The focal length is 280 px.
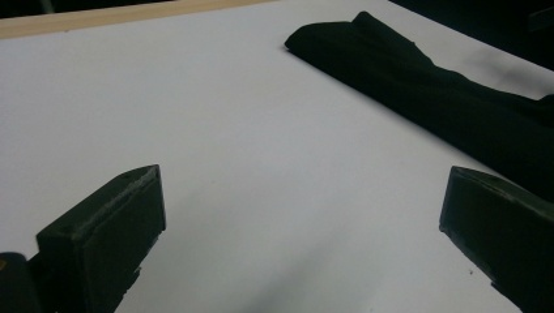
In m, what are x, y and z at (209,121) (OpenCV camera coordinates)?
(-0.057, -0.030, 0.241)

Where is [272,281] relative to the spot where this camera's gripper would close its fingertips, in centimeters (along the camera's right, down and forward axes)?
(-1.2, 6.3, 4.6)

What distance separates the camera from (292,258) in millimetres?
170

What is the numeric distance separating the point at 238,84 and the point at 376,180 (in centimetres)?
16.3

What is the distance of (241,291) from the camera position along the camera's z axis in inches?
6.00

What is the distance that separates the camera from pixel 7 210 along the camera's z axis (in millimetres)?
158

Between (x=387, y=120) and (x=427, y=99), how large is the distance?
0.166 feet

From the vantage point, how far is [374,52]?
1.160ft

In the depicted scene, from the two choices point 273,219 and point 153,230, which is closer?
point 153,230

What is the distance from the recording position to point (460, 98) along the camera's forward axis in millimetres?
300

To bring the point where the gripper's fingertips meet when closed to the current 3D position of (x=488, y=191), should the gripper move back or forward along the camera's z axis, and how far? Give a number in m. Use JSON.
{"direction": "back", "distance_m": 0.038}

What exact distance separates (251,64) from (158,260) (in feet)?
0.76

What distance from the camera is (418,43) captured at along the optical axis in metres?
0.47

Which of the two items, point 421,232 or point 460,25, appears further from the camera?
point 460,25

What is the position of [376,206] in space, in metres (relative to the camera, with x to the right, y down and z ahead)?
(0.074, 0.037, 0.210)

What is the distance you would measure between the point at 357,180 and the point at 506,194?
0.505 ft

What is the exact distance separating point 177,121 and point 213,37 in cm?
16.6

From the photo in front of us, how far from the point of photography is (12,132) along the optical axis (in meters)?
0.20

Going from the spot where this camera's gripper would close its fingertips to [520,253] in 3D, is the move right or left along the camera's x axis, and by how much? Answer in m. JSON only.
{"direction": "right", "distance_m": 0.048}

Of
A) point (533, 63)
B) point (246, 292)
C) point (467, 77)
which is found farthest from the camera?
point (533, 63)

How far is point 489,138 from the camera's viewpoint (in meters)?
0.27

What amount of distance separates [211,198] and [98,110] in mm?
124

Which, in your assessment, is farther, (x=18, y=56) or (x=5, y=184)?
(x=18, y=56)

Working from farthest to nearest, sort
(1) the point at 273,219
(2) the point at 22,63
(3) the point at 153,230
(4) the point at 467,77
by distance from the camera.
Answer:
1. (4) the point at 467,77
2. (2) the point at 22,63
3. (1) the point at 273,219
4. (3) the point at 153,230

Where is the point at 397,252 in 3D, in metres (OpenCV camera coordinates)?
(0.080, 0.063, 0.187)

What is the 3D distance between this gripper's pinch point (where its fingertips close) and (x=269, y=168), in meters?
0.10

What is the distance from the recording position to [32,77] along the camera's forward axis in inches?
9.32
